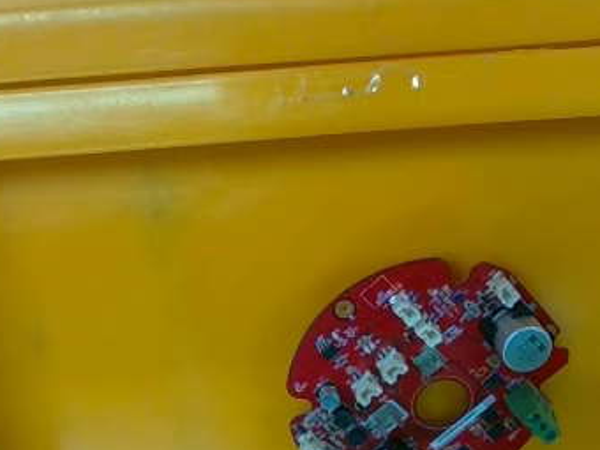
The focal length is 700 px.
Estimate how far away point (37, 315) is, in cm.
22.9
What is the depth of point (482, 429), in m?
0.240
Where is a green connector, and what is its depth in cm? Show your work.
Location: (530, 406)
Opposite edges: (510, 387), (558, 434)
Size in pixels = sqrt((558 - 510)**2 + (434 - 387)**2) = 67 px
Physical size ~ 2.3 cm
Distance = focal length * physical size / size in pixels = 700 * 2.3 / 67 = 24.0 cm
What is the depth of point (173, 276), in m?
0.226
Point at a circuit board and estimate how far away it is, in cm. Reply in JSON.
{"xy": [366, 371], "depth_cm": 22.5}
